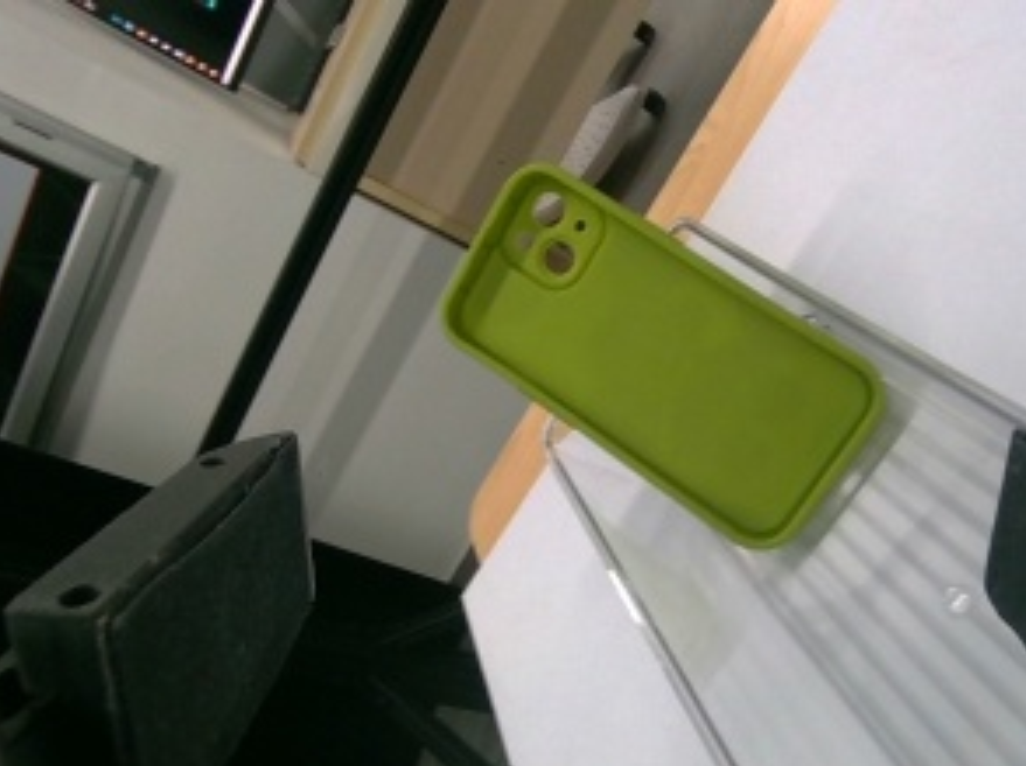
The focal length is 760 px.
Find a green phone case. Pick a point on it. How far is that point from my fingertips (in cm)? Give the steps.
Where the fingertips would meet: pixel (630, 469), depth ≈ 11.4 cm
Green phone case: pixel (719, 393), depth ≈ 26.7 cm
Ahead = object depth − fingertip depth = 26.7 − 11.4 = 15.3 cm
Right of the fingertips ≈ 4.4 cm
Down from the fingertips ≈ -1.7 cm
Straight-line distance = √(ahead² + right² + down²) = √(15.3² + 4.4² + (-1.7)²) = 16.0 cm
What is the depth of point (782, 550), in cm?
27.2
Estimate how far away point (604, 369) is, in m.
0.28
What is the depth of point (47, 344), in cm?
123.8
